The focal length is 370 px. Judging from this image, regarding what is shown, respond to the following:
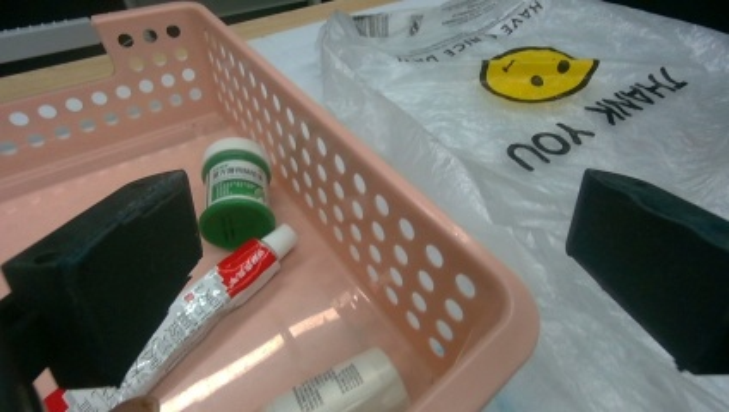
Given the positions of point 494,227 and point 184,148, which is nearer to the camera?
point 494,227

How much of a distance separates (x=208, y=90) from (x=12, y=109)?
4.58 inches

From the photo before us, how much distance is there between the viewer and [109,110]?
0.839 feet

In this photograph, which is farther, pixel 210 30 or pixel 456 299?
pixel 210 30

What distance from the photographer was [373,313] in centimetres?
18.9

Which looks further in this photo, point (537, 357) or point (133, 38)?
point (133, 38)

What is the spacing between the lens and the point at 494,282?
0.367 ft

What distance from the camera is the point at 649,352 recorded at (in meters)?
0.181

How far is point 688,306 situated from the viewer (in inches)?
2.33

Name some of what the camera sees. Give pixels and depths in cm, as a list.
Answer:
- green jar [232, 189]: 19.4 cm
- white bottle [344, 387]: 13.7 cm
- red-and-white tube [203, 309]: 17.4 cm

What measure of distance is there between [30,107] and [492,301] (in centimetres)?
29.0

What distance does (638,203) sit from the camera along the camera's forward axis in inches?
2.53

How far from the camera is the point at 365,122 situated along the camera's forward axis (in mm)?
297

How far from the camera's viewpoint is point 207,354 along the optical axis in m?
0.174

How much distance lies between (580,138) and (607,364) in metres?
0.179

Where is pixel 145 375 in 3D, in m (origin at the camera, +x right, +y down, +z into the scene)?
(-0.094, 0.072, 0.158)

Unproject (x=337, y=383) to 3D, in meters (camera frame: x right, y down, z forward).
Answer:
(-0.010, 0.066, 0.138)

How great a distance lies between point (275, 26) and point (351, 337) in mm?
422
